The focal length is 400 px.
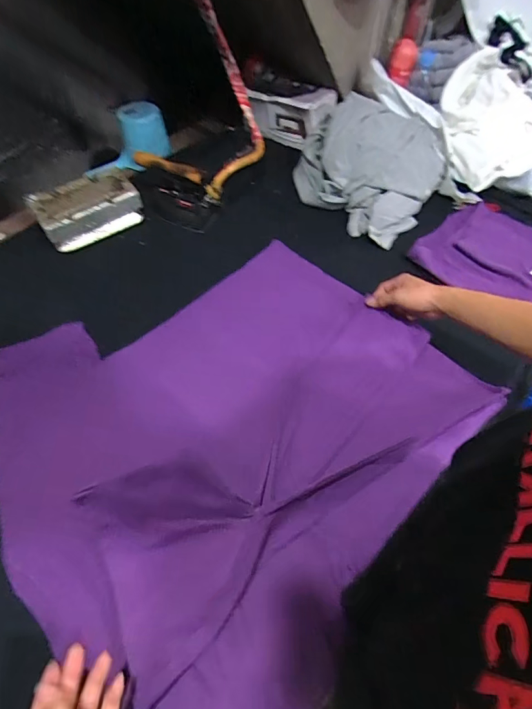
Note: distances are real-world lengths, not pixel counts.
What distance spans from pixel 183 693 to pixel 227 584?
0.128m

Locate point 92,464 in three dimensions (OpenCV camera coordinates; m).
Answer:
(-0.264, 0.167, 0.609)

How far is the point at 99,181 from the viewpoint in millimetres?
914

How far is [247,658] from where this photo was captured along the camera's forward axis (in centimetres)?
51.3

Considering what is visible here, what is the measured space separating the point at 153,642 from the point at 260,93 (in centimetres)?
114.6

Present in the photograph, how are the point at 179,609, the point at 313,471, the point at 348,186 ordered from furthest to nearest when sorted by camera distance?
the point at 348,186 > the point at 313,471 > the point at 179,609

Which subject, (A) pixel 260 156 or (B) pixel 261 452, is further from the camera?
(A) pixel 260 156

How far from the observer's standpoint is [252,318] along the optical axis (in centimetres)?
75.0

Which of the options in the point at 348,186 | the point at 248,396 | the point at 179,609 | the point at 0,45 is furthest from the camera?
the point at 0,45

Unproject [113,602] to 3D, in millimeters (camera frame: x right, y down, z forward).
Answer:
(-193, 315, 509)

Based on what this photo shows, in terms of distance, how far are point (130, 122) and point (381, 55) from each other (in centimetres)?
63.2

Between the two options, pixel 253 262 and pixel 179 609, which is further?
pixel 253 262

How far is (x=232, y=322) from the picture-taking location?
739mm

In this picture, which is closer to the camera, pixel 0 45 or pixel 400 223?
pixel 400 223

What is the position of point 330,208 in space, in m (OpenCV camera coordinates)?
(0.153, -0.346, 0.952)

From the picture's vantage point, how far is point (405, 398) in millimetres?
669

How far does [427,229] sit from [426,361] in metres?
0.410

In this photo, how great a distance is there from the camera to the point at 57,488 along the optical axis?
595 mm

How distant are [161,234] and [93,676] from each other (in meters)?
0.808

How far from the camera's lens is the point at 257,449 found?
637 mm

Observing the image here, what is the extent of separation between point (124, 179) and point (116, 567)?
801 millimetres

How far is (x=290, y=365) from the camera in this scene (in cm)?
70.0

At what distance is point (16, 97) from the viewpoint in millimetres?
1076
